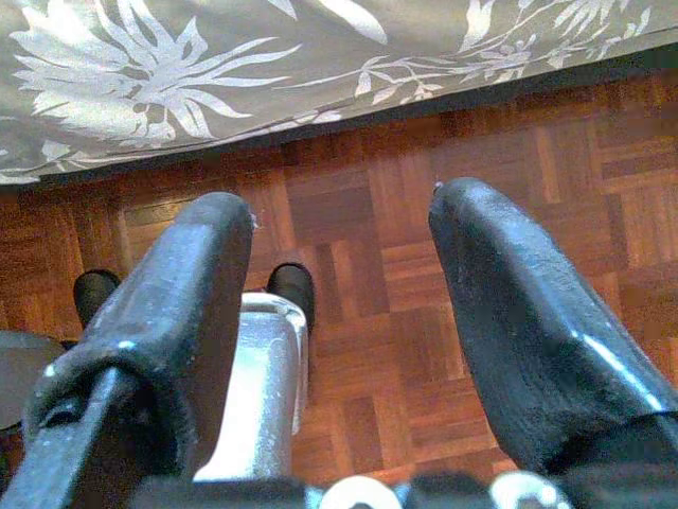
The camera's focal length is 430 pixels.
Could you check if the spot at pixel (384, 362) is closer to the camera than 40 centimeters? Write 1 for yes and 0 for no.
0
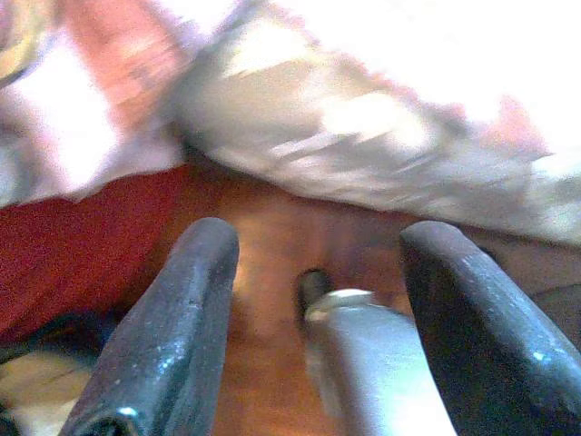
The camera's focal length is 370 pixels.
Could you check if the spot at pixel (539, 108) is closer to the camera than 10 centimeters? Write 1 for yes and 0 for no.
0
